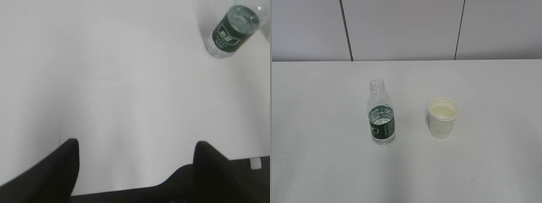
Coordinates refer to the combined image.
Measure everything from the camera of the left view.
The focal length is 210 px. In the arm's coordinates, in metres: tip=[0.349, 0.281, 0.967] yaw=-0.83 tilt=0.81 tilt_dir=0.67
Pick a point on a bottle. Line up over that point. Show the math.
Bottle: at (230, 31)
Going straight down, the gripper lands at: (125, 175)
Error right in the image ≈ 0.160 m
Error up in the image ≈ 0.217 m
Image right, in the arm's axes = (cos(yaw), sin(yaw)) = (cos(-0.83), sin(-0.83)) = (0.675, -0.738)
Image up, in the arm's axes = (-sin(yaw), cos(yaw)) = (0.738, 0.675)
Move = error right · image right + error up · image up = 0.160 · (0.675, -0.738) + 0.217 · (0.738, 0.675) = (0.268, 0.028) m
New position = tip + move = (0.349, 0.281) + (0.268, 0.028) = (0.617, 0.309) m
Length of the move = √(0.268² + 0.028²) = 0.269 m
Already lined up (within 0.02 m)? 0.269 ≥ 0.02, so no
